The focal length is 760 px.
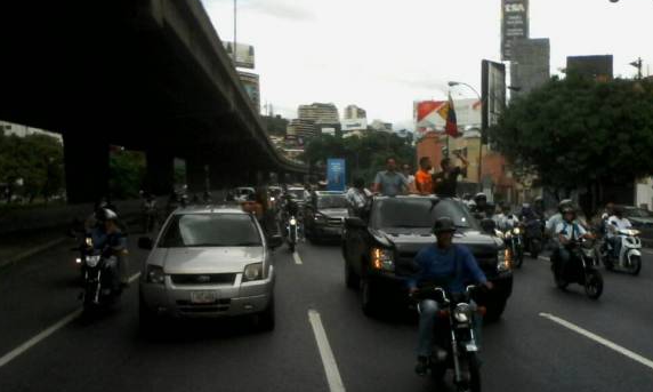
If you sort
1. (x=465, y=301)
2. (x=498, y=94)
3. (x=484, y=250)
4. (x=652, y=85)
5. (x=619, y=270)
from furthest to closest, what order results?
(x=498, y=94)
(x=652, y=85)
(x=619, y=270)
(x=484, y=250)
(x=465, y=301)

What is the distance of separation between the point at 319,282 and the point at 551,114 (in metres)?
26.5

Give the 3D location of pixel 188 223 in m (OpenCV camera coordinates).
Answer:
(-1.96, 0.39, 10.83)

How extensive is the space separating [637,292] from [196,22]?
14.8m

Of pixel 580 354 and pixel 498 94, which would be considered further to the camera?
pixel 498 94

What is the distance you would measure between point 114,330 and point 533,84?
7558 cm

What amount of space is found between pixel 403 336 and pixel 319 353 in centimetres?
141

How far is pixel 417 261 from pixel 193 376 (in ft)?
8.10

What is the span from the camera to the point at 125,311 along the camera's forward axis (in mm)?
11478

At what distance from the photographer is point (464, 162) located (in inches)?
673

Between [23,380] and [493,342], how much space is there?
5219mm

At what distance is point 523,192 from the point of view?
69.5 meters

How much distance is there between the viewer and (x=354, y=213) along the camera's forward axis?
1445cm

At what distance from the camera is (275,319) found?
10.6 m

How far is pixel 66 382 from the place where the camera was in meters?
7.30

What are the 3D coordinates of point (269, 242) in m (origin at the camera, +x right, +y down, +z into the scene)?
(-0.81, 0.67, 10.91)

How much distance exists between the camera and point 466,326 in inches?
239

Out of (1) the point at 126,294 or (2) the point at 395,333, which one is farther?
(1) the point at 126,294

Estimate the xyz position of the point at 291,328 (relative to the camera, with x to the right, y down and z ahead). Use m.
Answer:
(-0.45, 1.73, 9.94)

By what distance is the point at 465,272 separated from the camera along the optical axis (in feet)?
22.5

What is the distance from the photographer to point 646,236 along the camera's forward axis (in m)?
27.5

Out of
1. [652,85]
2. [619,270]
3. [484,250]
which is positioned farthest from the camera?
[652,85]

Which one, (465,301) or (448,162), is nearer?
(465,301)
